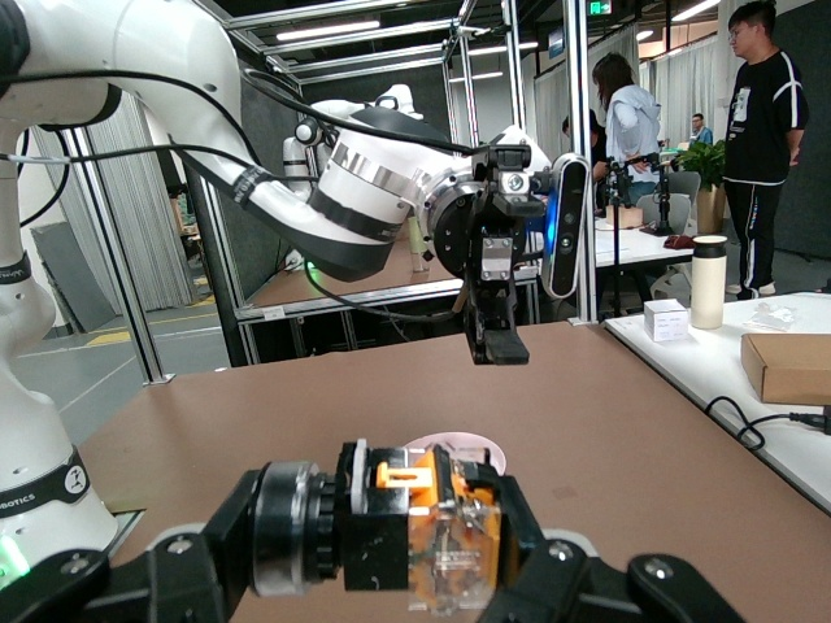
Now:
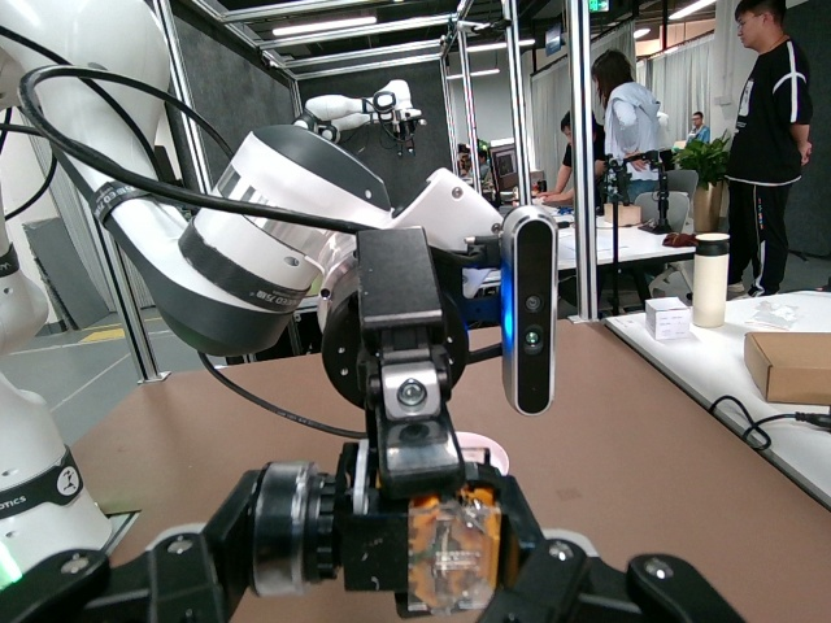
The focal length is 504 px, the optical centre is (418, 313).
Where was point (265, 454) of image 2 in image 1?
[266, 455]
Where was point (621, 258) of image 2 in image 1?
[622, 261]
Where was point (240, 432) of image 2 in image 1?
[243, 433]
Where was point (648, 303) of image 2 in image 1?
[647, 304]
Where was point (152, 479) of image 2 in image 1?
[157, 479]
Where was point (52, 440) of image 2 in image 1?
[60, 440]
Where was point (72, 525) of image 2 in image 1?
[78, 522]
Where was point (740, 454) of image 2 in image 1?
[735, 454]
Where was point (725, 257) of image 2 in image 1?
[722, 259]
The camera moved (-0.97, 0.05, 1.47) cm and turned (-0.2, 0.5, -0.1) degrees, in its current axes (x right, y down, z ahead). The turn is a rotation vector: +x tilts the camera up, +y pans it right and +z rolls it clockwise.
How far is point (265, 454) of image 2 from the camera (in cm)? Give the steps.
Same point in image 1: (266, 455)
Lens distortion: small
With the camera's turn undone = (266, 455) rotated by (0.2, -0.5, 0.1) degrees = (261, 453)
Shift in x = 261 - 265 = -4 px, too small to triangulate
Depth by eye ~ 87.4 cm
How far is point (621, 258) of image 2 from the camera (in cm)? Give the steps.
Same point in image 1: (622, 261)
Lens distortion: small
With the camera's turn undone = (622, 261) rotated by (0.2, -0.5, 0.1) degrees = (617, 260)
Shift in x = 617 - 621 = -4 px, too small to triangulate
Depth by eye ~ 195.8 cm
